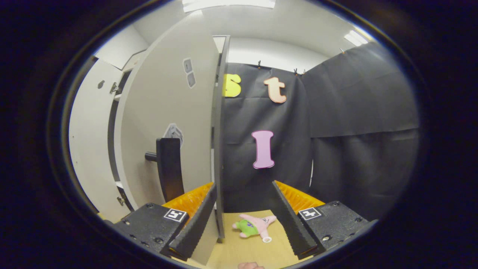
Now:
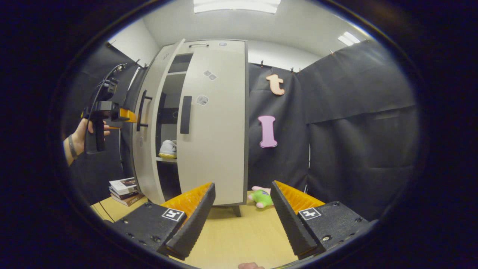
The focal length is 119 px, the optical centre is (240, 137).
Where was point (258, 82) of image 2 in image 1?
[254, 88]
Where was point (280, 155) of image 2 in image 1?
[278, 176]
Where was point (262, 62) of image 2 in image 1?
[259, 62]
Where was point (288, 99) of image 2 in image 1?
[290, 108]
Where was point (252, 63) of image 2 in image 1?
[247, 64]
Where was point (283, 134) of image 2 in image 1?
[283, 151]
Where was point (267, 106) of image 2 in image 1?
[265, 118]
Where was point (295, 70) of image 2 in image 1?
[299, 71]
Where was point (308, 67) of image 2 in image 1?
[315, 69]
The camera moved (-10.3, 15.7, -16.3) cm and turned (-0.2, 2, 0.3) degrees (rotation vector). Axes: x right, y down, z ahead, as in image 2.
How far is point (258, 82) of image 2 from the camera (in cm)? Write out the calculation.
Same point in image 1: (254, 88)
Lens distortion: too large to triangulate
Depth by eye ≈ 109.9 cm
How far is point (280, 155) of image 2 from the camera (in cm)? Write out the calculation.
Same point in image 1: (278, 176)
Lens distortion: too large to triangulate
Depth by eye ≈ 107.3 cm
